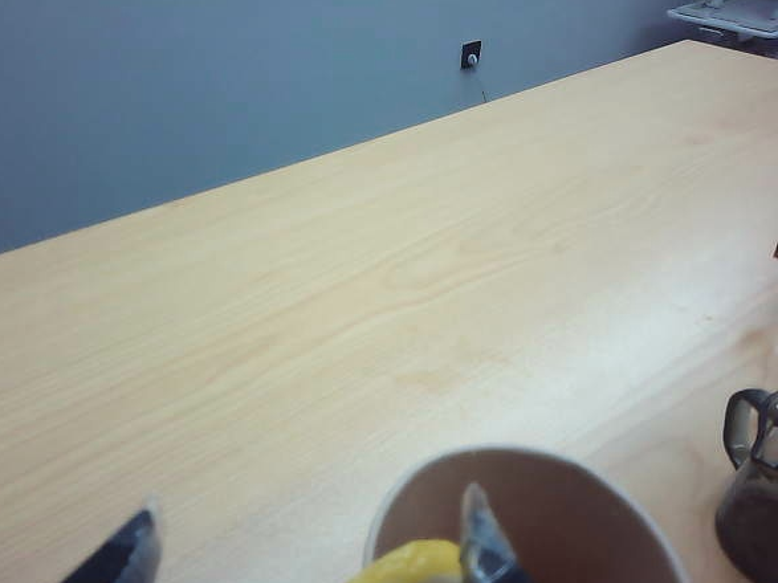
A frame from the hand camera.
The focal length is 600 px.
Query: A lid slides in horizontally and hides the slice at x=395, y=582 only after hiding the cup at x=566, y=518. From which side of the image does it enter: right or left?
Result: right
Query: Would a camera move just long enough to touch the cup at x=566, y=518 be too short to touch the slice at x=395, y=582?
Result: no
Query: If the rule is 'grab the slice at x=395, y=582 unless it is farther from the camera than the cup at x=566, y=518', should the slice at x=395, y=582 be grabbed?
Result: yes
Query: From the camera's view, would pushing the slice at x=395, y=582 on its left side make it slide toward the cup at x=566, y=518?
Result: yes
